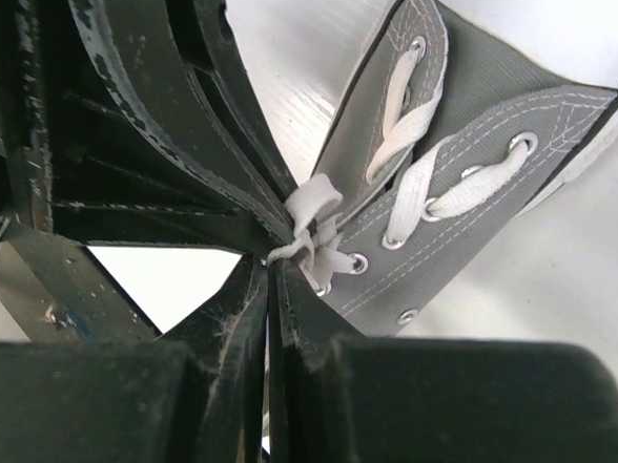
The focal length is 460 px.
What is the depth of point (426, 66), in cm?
15.0
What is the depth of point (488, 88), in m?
0.141
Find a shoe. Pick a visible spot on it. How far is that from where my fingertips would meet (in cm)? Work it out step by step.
Where the fingertips would meet: pixel (268, 264), depth ≈ 14.9 cm
Shoe: pixel (457, 96), depth ≈ 14.5 cm
Forward = object depth − fingertip depth = 14.5 − 14.9 = -0.4 cm
Right of the fingertips ≈ 6.1 cm
Down from the fingertips ≈ -5.5 cm
Straight-line distance = √(forward² + right² + down²) = √((-0.4)² + 6.1² + (-5.5)²) = 8.2 cm
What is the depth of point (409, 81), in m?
0.156
